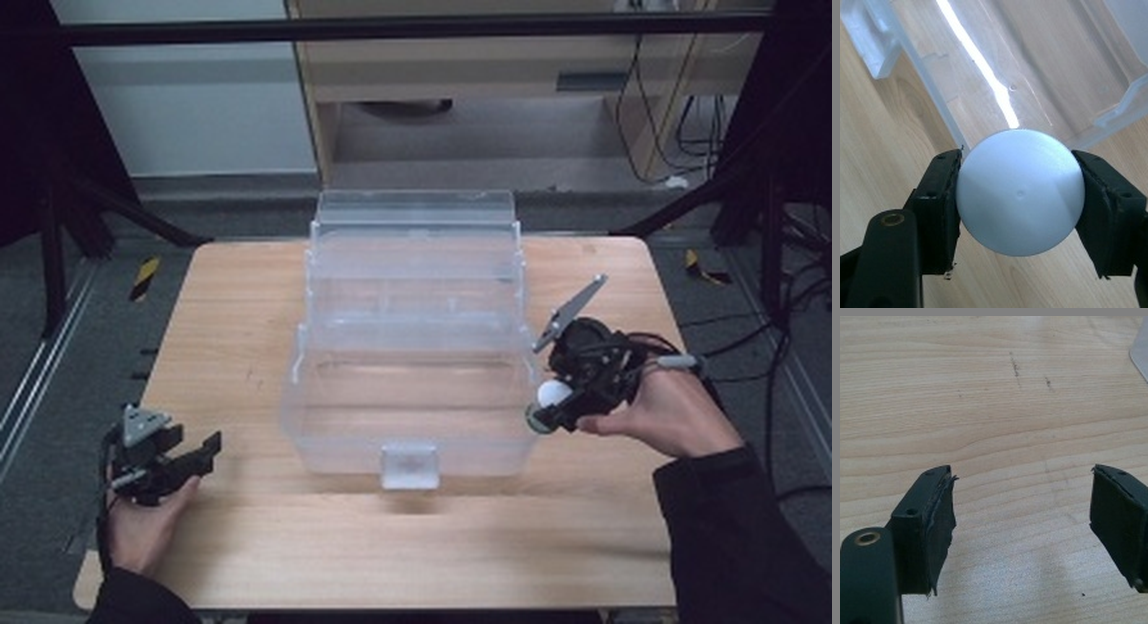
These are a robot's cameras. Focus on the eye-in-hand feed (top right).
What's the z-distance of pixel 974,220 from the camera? 8.5 centimeters
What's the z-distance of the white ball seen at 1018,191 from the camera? 8.4 centimeters
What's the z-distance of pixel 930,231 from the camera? 7.3 centimeters
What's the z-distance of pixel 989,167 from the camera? 8.5 centimeters
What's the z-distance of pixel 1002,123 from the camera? 27.6 centimeters
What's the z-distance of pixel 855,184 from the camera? 26.5 centimeters
